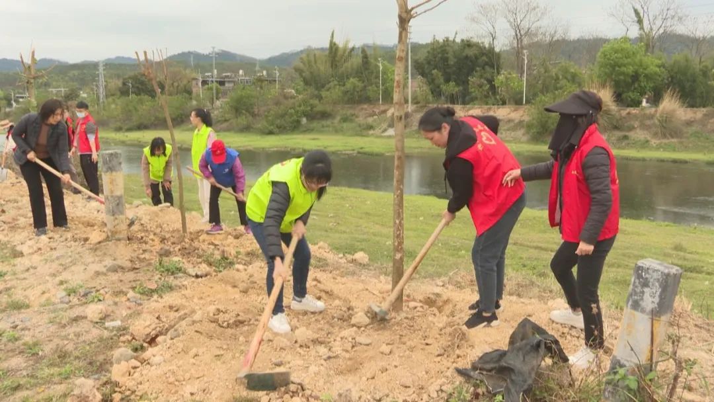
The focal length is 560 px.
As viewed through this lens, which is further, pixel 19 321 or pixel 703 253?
pixel 703 253

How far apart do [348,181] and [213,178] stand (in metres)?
16.1

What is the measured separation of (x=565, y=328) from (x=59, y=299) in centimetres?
415

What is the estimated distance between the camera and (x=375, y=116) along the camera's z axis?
45219mm

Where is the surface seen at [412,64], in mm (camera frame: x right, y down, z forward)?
(4893, -11958, 49125)

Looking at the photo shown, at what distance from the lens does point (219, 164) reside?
23.5ft

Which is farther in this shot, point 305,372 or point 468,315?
point 468,315

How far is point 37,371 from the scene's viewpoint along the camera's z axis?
361 cm

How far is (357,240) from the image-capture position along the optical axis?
834 cm

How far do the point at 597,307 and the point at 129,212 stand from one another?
21.8ft

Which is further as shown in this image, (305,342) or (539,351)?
(305,342)

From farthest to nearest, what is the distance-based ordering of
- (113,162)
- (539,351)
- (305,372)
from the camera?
(113,162) > (305,372) > (539,351)

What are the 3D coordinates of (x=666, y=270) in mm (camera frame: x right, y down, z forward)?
(1457, 328, 2639)

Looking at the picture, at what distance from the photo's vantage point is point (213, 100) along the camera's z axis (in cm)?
5944

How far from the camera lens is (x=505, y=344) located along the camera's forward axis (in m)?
3.76

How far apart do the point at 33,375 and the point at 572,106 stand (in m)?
3.77

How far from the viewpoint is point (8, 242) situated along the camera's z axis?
267 inches

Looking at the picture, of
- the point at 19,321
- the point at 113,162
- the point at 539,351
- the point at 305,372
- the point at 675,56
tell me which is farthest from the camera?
the point at 675,56

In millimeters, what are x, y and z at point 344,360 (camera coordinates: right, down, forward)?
(-85, 1051, 3707)

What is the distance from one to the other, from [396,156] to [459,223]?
770 centimetres

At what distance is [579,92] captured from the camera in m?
3.47

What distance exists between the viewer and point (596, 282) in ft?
11.3

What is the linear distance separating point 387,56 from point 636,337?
59.9 m
